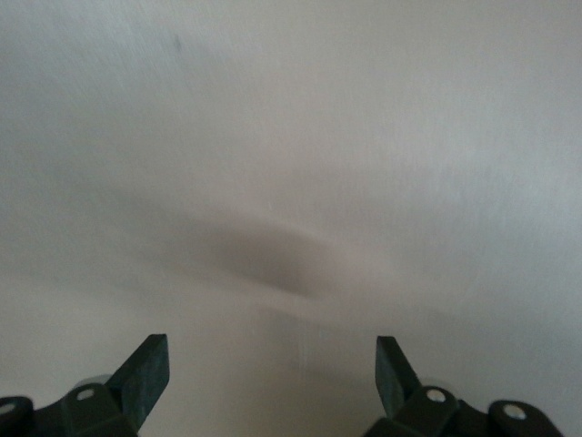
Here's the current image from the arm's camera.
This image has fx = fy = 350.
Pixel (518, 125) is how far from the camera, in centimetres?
Roughly 18 centimetres.
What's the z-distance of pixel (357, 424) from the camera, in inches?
Maybe 9 inches.
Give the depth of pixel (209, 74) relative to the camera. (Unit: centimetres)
Maybe 17 centimetres.
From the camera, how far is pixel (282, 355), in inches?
It's about 9 inches away.
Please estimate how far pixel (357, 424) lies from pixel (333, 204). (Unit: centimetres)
Somewhere around 15 centimetres.
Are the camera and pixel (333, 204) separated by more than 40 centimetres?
no
